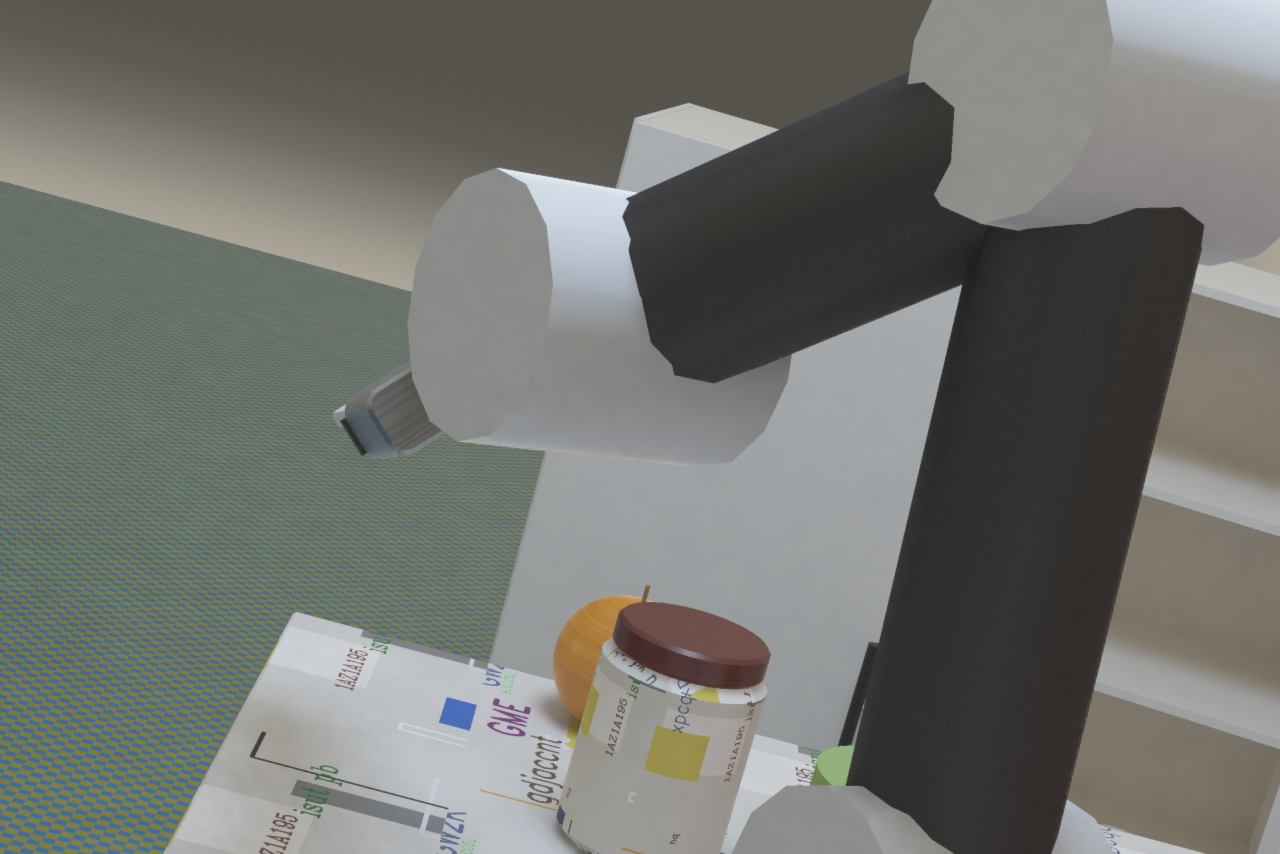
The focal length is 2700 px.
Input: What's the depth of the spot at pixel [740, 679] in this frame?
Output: roughly 125 cm
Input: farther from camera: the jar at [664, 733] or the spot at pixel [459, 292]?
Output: the jar at [664, 733]
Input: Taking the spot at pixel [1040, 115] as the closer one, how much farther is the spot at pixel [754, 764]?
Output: roughly 65 cm
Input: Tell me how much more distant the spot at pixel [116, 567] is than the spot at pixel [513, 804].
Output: roughly 216 cm
